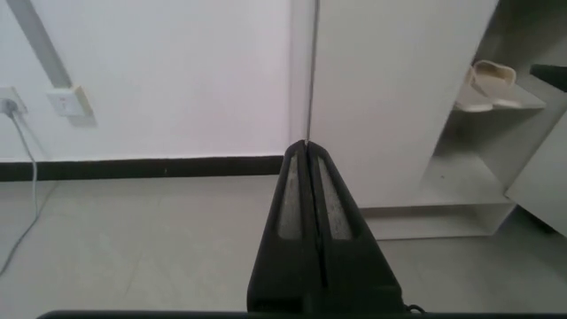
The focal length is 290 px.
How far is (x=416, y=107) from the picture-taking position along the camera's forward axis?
525mm

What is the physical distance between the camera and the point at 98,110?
79.8 centimetres

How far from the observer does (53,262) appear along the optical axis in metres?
0.73

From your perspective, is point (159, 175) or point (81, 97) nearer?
point (81, 97)

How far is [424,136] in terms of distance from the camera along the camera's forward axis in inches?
22.39

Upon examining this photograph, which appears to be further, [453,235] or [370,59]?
[453,235]

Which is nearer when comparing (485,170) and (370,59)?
(370,59)

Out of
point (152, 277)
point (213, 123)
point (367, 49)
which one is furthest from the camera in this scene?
point (213, 123)

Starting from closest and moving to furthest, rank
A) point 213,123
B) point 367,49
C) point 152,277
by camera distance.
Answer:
point 367,49 → point 152,277 → point 213,123

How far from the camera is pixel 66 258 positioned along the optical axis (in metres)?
0.74

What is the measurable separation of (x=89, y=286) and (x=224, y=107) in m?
0.56

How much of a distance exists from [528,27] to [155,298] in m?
1.06

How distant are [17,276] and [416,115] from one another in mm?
1000

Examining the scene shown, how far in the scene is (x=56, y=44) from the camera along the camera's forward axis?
69.6cm

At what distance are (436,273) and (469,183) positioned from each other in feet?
0.82

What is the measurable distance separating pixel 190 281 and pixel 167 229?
6.98 inches

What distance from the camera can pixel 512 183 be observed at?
2.261 feet

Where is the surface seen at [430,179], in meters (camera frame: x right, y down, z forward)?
(0.395, 0.043, 0.753)

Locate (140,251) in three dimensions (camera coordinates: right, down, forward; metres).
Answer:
(-0.371, 0.232, 0.756)

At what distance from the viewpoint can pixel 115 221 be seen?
2.686 feet

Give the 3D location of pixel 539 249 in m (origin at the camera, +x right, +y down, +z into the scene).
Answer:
(0.720, 0.240, 0.785)

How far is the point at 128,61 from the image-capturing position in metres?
0.73

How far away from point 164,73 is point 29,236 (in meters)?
0.59
